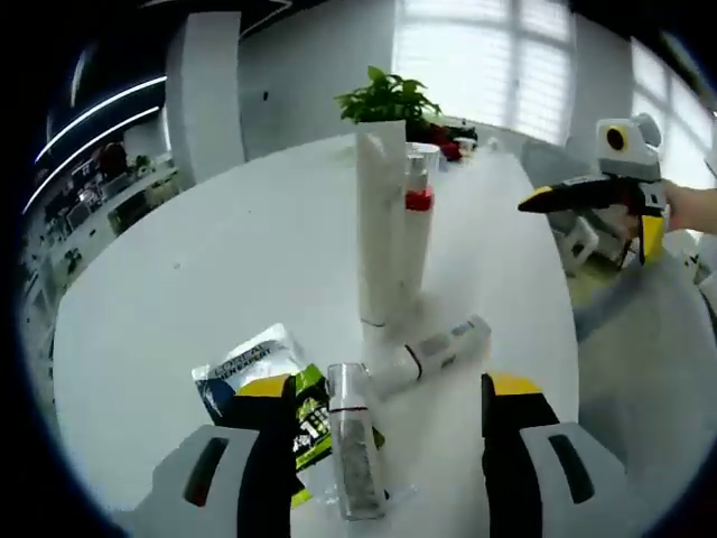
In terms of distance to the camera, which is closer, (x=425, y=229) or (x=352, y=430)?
(x=352, y=430)

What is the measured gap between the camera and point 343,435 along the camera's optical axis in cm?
12.8

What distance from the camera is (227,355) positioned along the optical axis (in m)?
0.196

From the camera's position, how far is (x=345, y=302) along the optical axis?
10.43 inches

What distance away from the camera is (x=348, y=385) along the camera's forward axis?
0.161 metres

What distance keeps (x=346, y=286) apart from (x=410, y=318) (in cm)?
8.7

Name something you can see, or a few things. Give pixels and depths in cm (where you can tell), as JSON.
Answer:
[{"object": "upright tube", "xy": [379, 224], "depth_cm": 13.6}, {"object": "clear bottle", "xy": [353, 447]}]

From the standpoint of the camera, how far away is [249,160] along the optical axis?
2753mm

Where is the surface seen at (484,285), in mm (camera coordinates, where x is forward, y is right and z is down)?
(293, 136, 12)

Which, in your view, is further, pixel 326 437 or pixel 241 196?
pixel 241 196

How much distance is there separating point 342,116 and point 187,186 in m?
2.231

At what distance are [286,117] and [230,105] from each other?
73.2cm

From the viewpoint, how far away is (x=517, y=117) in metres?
1.470

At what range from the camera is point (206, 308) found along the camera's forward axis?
24.1 cm

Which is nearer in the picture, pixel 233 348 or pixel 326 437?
pixel 326 437

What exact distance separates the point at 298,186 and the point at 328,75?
2249 millimetres

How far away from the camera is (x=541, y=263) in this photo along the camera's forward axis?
1.102 feet

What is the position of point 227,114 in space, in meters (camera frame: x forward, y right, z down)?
(1.724, -1.669, -1.754)
